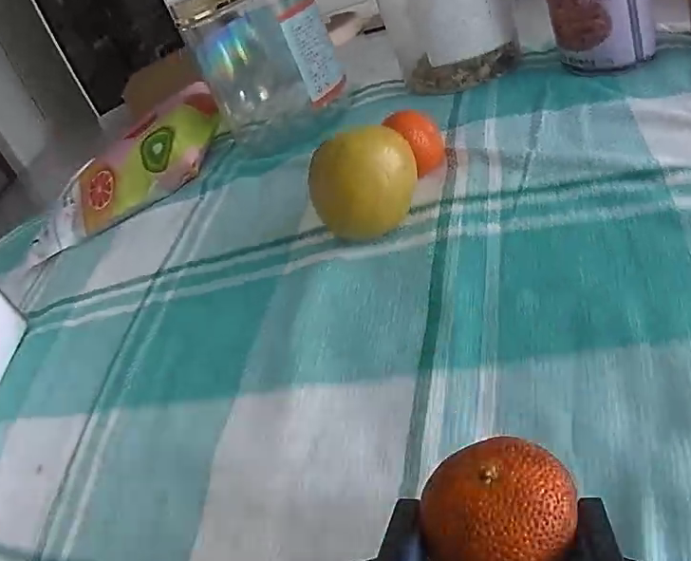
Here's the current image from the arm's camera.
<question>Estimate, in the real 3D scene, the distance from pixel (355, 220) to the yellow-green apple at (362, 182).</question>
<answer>0.7 inches</answer>
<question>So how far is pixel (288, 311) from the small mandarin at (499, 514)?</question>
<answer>6.8 inches</answer>
